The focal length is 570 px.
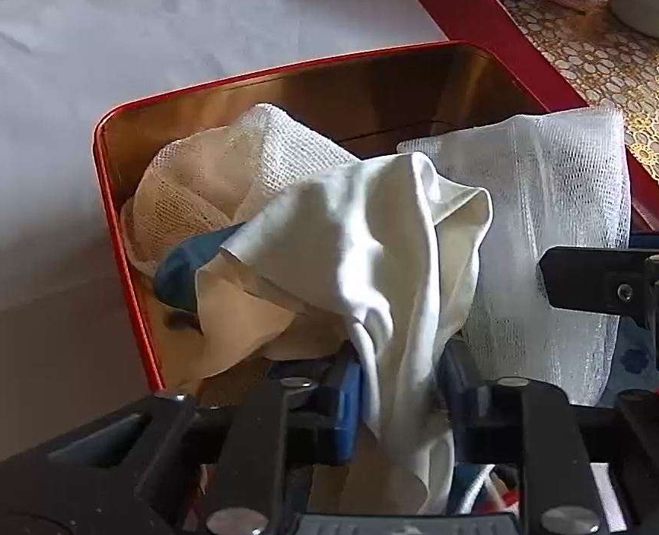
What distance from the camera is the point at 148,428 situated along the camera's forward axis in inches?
3.37

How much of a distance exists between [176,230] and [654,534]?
0.650 ft

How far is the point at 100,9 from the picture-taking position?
35.4cm

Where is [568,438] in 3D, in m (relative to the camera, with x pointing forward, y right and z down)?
(0.077, 0.035, 0.026)

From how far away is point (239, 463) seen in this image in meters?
0.074

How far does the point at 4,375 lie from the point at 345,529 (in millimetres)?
199

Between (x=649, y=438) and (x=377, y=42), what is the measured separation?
324 millimetres

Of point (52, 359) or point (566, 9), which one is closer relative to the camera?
point (52, 359)

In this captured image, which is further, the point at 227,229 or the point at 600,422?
the point at 227,229

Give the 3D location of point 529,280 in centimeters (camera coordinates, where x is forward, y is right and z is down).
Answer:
(16.1, 5.8, 0.4)

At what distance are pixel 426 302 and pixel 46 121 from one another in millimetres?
255

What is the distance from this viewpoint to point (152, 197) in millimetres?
224

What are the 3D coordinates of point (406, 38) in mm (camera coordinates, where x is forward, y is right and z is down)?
(348, 48, -149)

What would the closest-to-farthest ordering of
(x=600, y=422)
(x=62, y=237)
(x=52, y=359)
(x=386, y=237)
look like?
(x=600, y=422) < (x=386, y=237) < (x=52, y=359) < (x=62, y=237)

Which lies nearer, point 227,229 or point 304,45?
point 227,229

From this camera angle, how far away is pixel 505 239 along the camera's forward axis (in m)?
0.166

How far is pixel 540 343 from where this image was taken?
0.504 ft

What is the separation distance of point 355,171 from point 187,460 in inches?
4.19

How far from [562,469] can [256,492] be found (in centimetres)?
4.0

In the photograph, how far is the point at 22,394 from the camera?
20.2 centimetres

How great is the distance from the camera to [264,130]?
19.3cm

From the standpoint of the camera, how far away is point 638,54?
0.387 meters

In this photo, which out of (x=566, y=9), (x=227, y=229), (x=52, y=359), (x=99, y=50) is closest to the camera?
(x=227, y=229)
